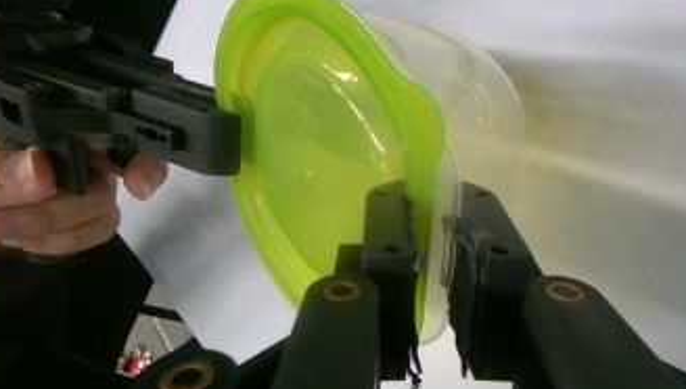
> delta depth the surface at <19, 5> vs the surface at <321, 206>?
roughly 0.053 m
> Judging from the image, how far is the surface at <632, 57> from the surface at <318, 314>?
roughly 0.142 m
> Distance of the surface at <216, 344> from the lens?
roughly 0.272 m
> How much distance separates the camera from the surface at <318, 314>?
roughly 0.066 m
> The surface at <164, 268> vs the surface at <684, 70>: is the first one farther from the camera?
yes
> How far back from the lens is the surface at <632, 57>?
roughly 0.144 m
